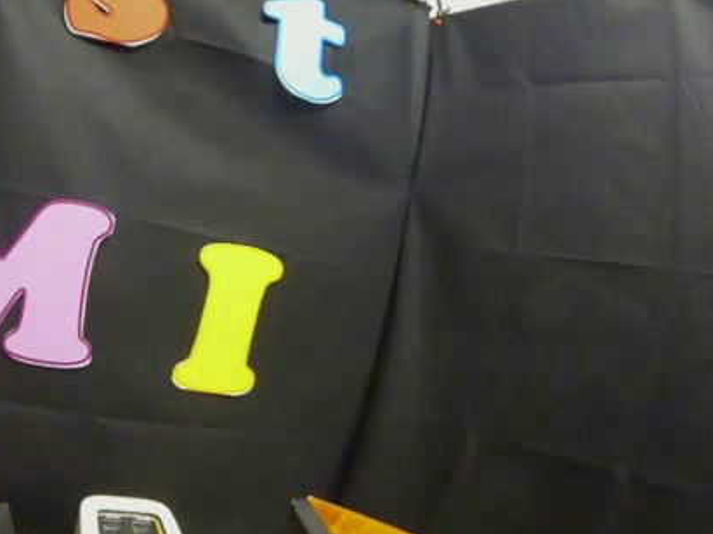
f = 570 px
- Between the surface at [304, 28] and the surface at [78, 255], what's the distance? Give it in metres.
- Going straight from the surface at [304, 28] to the surface at [78, 255] covers 0.849m.
- whats closer to the camera the surface at [78, 255] or the surface at [115, 520]
- Comparing the surface at [78, 255] with the surface at [115, 520], the nearer to the camera is the surface at [115, 520].
- How far is the surface at [613, 427] from me, looking through this camera? Give it in metres.
- The camera sees the surface at [613, 427] at a depth of 0.980m.
